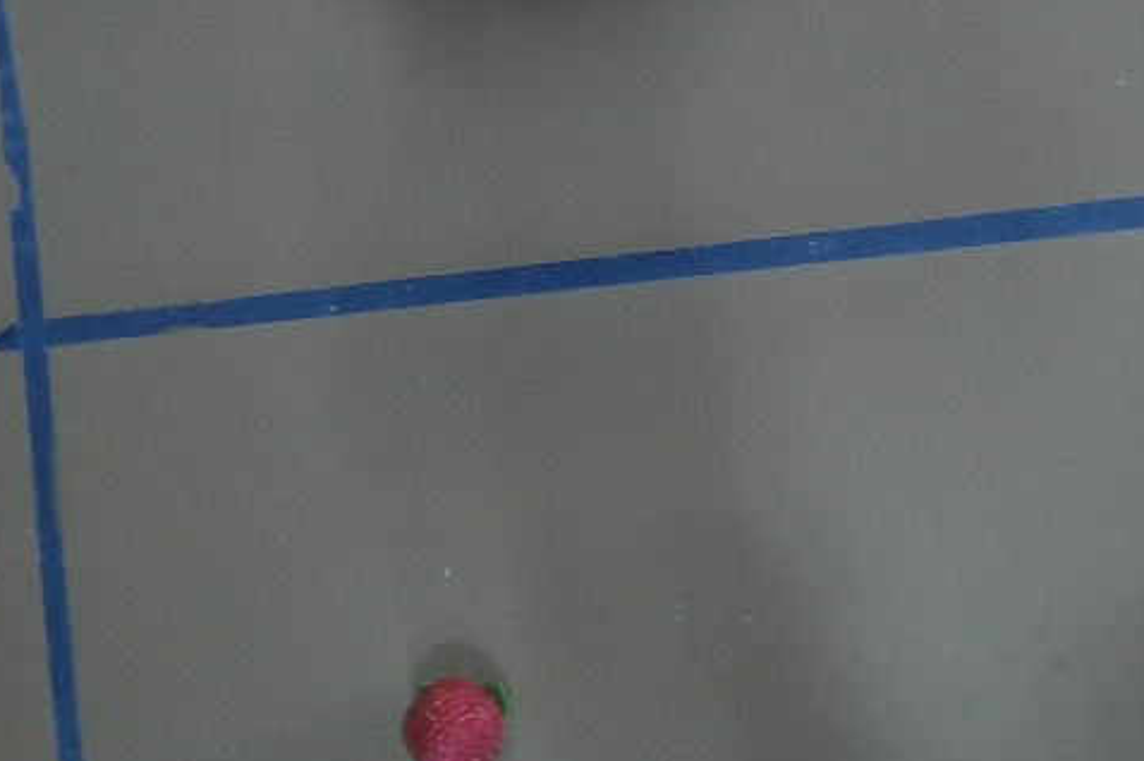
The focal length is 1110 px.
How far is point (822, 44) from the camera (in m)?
0.361
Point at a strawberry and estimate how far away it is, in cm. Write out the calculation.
Pixel: (455, 721)
Edge pixels: (403, 728), (503, 728)
Span in the image = 503 - 403 = 100 px
Real span ~ 3.2 cm
Depth = focal length * real span / span in the image = 1110 * 3.2 / 100 = 35.5 cm
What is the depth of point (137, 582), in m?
0.387
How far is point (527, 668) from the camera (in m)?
0.369
